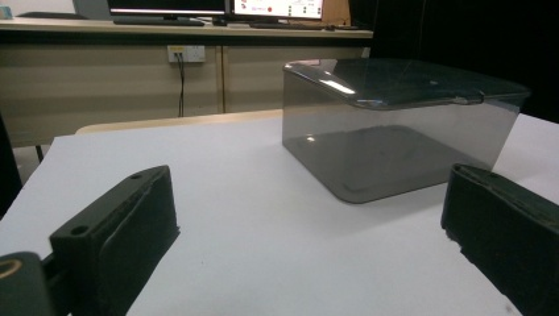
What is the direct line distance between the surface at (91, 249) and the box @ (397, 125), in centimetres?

23.7 cm

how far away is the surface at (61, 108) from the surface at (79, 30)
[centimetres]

35.2 cm

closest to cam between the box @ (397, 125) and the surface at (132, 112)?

the box @ (397, 125)

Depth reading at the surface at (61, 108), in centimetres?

124.8 cm

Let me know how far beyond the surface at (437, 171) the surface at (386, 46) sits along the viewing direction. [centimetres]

112.4 cm

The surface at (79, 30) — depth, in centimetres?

113.5 cm

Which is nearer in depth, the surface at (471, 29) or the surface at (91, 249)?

the surface at (91, 249)

